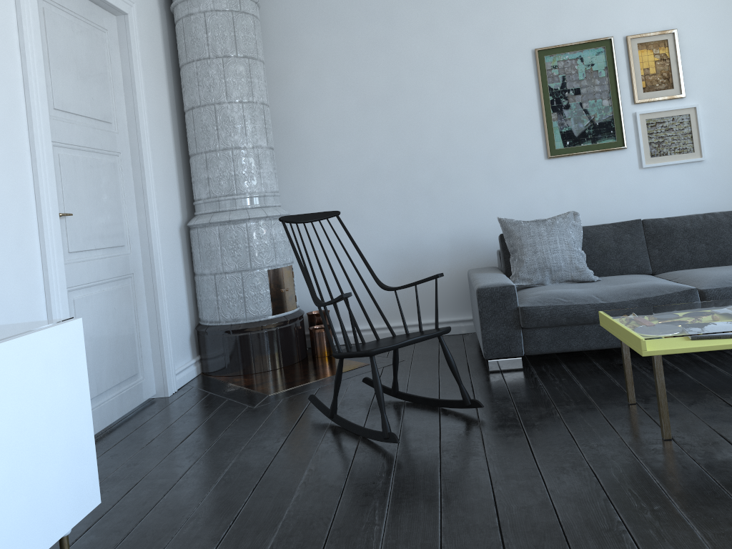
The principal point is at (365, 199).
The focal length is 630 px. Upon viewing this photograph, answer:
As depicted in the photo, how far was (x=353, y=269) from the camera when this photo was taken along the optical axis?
477cm

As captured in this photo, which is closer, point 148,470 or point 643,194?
point 148,470

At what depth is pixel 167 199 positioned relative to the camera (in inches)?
165

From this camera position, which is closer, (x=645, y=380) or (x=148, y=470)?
(x=148, y=470)

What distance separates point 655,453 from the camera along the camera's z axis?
2.24 meters

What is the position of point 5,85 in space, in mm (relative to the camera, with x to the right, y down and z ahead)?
(-1543, -488, 2694)

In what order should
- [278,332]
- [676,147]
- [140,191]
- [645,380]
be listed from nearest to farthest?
[645,380], [140,191], [278,332], [676,147]

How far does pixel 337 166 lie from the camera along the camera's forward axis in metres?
4.80

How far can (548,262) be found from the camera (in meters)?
3.91

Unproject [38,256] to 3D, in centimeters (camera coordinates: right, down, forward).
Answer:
(-145, 25, 278)

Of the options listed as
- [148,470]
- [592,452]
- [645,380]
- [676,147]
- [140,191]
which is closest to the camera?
[592,452]

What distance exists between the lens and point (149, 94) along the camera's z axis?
410cm

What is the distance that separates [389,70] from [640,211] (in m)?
2.11

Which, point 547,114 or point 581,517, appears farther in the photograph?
point 547,114

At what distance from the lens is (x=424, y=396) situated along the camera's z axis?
3230mm

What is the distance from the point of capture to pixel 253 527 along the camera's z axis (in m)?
2.04

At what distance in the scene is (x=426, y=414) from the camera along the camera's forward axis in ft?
9.68

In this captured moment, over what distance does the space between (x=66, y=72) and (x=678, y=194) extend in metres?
4.04

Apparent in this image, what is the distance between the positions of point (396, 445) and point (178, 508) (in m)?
0.88

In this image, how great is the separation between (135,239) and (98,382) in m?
0.90

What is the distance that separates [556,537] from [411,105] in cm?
341

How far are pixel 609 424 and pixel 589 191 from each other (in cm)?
233

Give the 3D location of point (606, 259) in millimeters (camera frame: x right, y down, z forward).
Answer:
(1580, 397, 4136)
